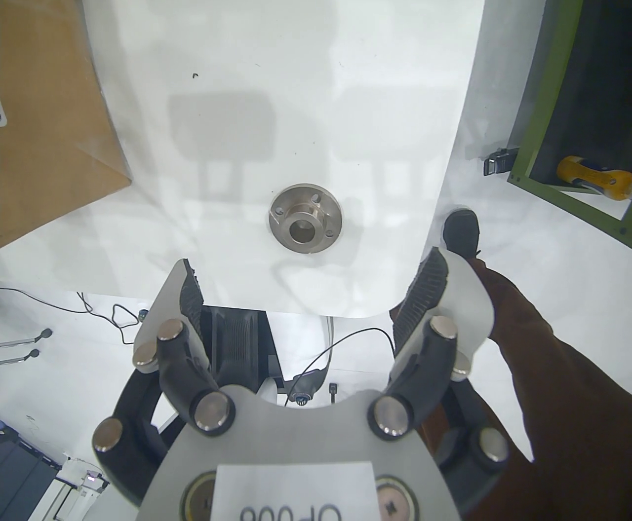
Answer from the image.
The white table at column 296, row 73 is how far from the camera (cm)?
13.7 cm
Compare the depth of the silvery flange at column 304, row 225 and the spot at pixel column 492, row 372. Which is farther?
The spot at pixel column 492, row 372
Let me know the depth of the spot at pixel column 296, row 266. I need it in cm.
21.2 cm
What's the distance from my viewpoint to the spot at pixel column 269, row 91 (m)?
0.144 m
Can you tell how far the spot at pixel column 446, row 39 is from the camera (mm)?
120 mm
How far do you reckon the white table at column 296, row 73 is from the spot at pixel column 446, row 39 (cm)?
8.6 cm
